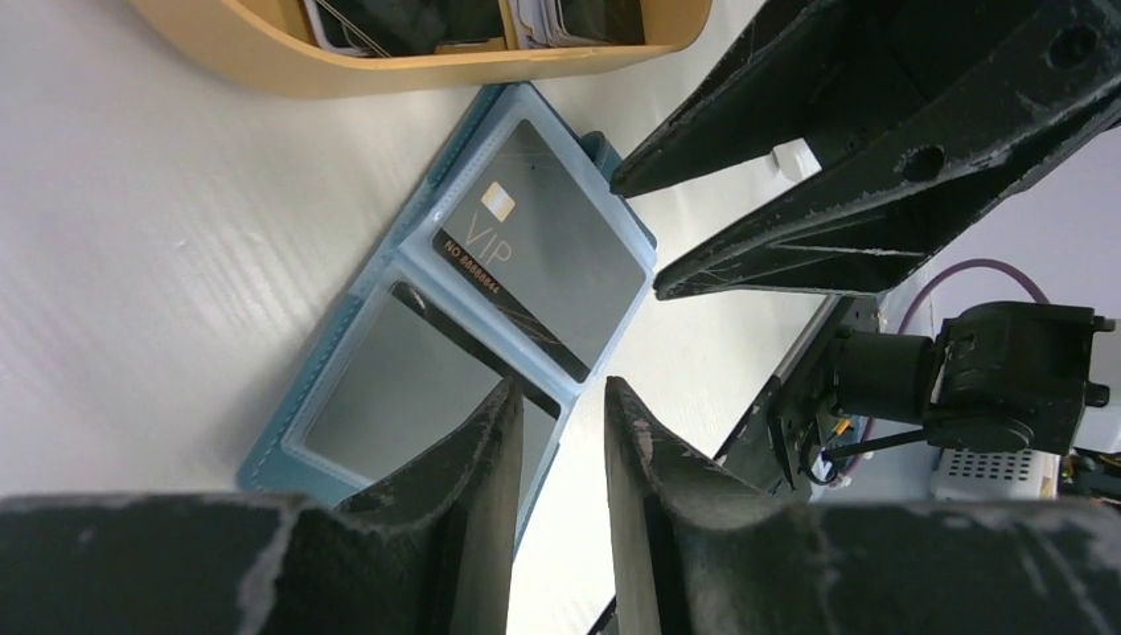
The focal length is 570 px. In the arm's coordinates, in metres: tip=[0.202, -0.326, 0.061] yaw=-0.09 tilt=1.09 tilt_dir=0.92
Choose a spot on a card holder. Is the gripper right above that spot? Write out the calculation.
Card holder: at (418, 347)
Where the gripper would land: (457, 375)
Error right in the picture ≈ -0.014 m
Error up in the picture ≈ 0.010 m
Picture right, in the arm's axes = (cos(yaw), sin(yaw)) = (cos(-0.09), sin(-0.09)) = (0.996, -0.090)
Picture up, in the arm's axes = (-sin(yaw), cos(yaw)) = (0.090, 0.996)
Move = error right · picture right + error up · picture up = -0.014 · (0.996, -0.090) + 0.010 · (0.090, 0.996) = (-0.013, 0.011) m
New position = tip + move = (0.202, -0.326) + (-0.013, 0.011) = (0.189, -0.315) m
Length of the move = √((-0.013)² + 0.011²) = 0.017 m
Lined up (within 0.02 m)? 0.017 < 0.02, so yes
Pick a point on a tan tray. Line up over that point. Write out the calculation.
Tan tray: at (243, 36)
Where the gripper would land: (457, 375)
Error right in the picture ≈ -0.070 m
Error up in the picture ≈ 0.074 m
Picture right, in the arm's axes = (cos(yaw), sin(yaw)) = (cos(-0.09), sin(-0.09)) = (0.996, -0.090)
Picture up, in the arm's axes = (-sin(yaw), cos(yaw)) = (0.090, 0.996)
Move = error right · picture right + error up · picture up = -0.070 · (0.996, -0.090) + 0.074 · (0.090, 0.996) = (-0.063, 0.080) m
New position = tip + move = (0.202, -0.326) + (-0.063, 0.080) = (0.139, -0.246) m
Length of the move = √((-0.063)² + 0.080²) = 0.102 m
Lined up already (within 0.02 m)? 0.102 ≥ 0.02, so no
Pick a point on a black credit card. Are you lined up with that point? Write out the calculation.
Black credit card: at (526, 238)
Where the gripper would land: (457, 375)
Error right in the picture ≈ 0.023 m
Error up in the picture ≈ 0.044 m
Picture right, in the arm's axes = (cos(yaw), sin(yaw)) = (cos(-0.09), sin(-0.09)) = (0.996, -0.090)
Picture up, in the arm's axes = (-sin(yaw), cos(yaw)) = (0.090, 0.996)
Move = error right · picture right + error up · picture up = 0.023 · (0.996, -0.090) + 0.044 · (0.090, 0.996) = (0.027, 0.042) m
New position = tip + move = (0.202, -0.326) + (0.027, 0.042) = (0.229, -0.284) m
Length of the move = √(0.027² + 0.042²) = 0.050 m
Lined up (within 0.02 m)? 0.050 ≥ 0.02, so no
